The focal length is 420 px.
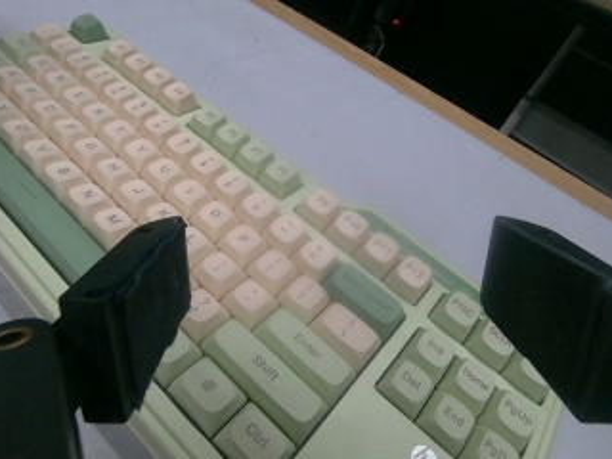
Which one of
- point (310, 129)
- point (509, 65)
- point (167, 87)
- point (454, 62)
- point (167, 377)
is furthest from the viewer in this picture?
point (454, 62)

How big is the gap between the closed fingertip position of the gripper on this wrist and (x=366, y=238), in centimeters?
9.8

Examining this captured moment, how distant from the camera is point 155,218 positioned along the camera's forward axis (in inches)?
7.31

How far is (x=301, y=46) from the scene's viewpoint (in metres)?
0.443

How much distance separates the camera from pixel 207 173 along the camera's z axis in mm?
210

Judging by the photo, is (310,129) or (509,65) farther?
(509,65)

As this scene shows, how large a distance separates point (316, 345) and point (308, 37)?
0.401m

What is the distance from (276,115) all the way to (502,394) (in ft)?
0.828

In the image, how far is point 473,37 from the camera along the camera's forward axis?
1525 mm

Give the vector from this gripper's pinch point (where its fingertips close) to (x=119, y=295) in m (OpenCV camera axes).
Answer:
(-0.038, 0.004, -0.045)

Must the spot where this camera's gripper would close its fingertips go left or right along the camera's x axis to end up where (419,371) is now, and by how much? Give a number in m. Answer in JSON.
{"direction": "right", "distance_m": 0.037}

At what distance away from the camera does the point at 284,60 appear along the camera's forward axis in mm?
409

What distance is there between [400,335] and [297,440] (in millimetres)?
65

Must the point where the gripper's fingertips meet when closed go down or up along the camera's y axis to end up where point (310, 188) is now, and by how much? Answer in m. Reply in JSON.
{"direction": "up", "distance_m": 0.029}

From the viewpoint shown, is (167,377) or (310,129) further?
(310,129)

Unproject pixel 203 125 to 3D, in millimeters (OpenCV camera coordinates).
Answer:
(-58, -59, 234)

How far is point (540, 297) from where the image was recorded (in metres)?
0.083

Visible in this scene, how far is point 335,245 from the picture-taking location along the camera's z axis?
0.205 meters

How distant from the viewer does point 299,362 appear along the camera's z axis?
0.157 meters

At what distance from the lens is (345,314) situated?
6.88 inches

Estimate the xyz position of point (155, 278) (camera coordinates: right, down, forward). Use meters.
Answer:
(-0.029, 0.009, 0.080)

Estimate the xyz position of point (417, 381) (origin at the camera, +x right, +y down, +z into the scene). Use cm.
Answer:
(4.4, 6.0, 16.3)

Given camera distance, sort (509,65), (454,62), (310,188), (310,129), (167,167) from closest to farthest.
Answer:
(167,167), (310,188), (310,129), (509,65), (454,62)

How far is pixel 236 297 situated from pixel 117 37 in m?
0.227

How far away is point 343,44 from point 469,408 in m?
0.480

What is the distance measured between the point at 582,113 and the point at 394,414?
5.249 ft

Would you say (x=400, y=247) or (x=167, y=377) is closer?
(x=167, y=377)
